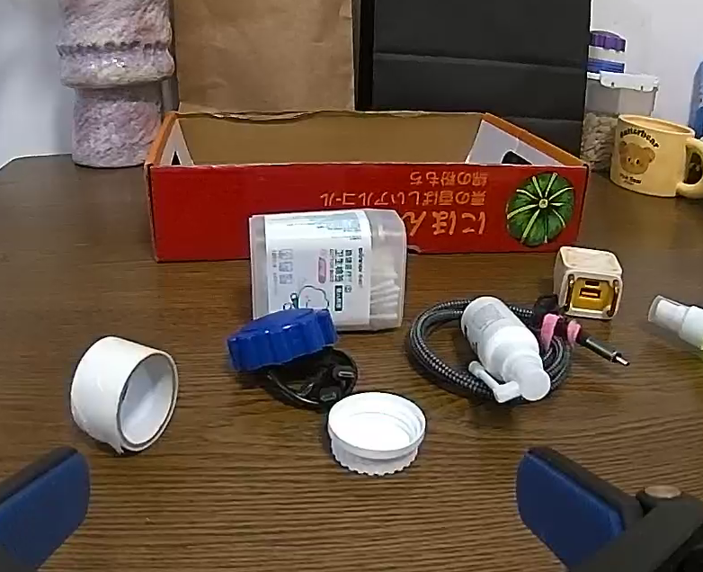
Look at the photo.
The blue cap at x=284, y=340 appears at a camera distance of 12.2 in.
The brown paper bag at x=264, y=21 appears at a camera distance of 28.3 in.
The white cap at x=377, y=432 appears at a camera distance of 10.9 in.
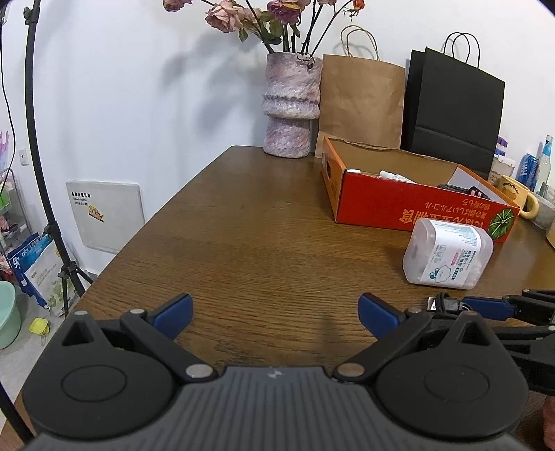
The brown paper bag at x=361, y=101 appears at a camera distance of 21.0 in.
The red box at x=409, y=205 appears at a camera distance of 12.0 in.
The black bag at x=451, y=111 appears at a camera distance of 18.1 in.
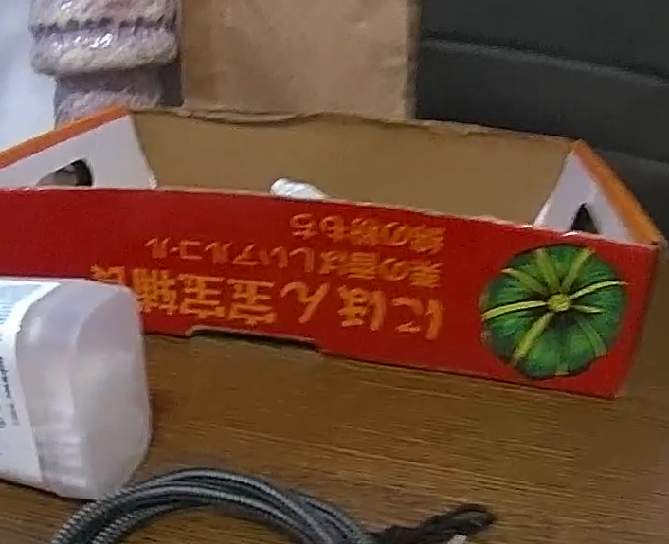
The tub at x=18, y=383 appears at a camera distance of 7.4 in.
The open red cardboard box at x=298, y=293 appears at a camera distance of 11.7 in.
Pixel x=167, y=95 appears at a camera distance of 25.7 in.
